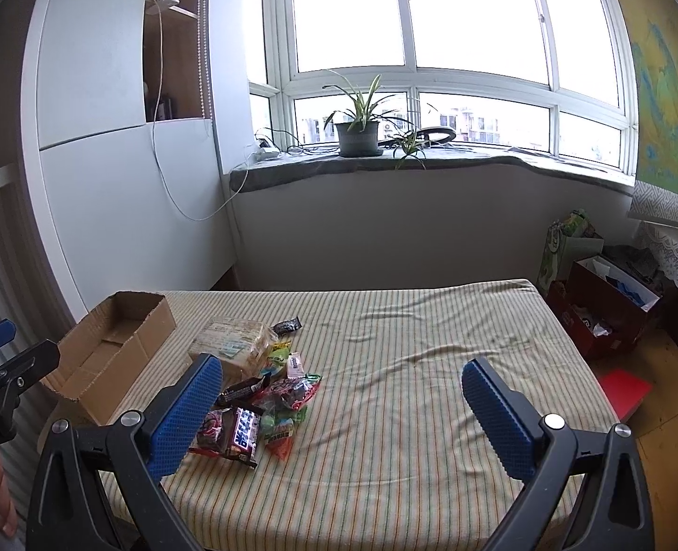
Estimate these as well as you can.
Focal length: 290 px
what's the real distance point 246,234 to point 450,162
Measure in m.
That's roughly 0.694 m.

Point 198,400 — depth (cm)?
8.5 cm from the camera.

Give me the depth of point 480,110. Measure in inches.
Approximately 50.0 in.

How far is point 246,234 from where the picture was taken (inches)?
Looks like 37.4 in.

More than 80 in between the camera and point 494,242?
Nope.

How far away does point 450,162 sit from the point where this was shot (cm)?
74.9 cm from the camera.

